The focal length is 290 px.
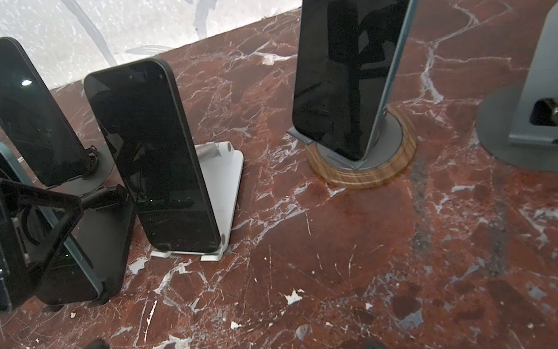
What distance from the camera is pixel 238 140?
0.327m

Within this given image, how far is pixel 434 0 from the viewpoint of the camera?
37.7 cm

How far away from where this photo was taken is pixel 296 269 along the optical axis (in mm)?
231

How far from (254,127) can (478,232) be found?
0.218m

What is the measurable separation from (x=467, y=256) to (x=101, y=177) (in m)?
0.388

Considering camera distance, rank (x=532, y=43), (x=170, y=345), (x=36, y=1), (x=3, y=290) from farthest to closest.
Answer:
1. (x=36, y=1)
2. (x=532, y=43)
3. (x=170, y=345)
4. (x=3, y=290)

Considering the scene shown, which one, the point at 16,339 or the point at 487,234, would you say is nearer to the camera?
the point at 487,234

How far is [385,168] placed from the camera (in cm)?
25.5

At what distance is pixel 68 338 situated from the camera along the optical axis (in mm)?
235

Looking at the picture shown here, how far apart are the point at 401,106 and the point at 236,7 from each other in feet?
1.085

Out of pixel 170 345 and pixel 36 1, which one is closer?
pixel 170 345

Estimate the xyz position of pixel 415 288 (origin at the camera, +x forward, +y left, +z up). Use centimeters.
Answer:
(20.9, -9.0, -7.3)

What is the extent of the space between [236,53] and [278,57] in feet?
0.242

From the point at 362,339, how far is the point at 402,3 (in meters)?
0.187

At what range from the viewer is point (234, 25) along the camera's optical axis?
1.659 feet

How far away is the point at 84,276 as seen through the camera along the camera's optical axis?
0.217 metres

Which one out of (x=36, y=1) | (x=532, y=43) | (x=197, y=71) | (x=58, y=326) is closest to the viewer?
(x=58, y=326)

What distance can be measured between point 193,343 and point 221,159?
0.163 meters

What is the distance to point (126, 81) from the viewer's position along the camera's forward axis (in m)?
0.176

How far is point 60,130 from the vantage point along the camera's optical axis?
28.5cm

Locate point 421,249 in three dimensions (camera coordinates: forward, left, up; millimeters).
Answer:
(223, -99, -51)

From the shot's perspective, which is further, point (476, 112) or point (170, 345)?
point (476, 112)

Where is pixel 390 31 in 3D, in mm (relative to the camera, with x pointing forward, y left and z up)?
(173, -58, 73)
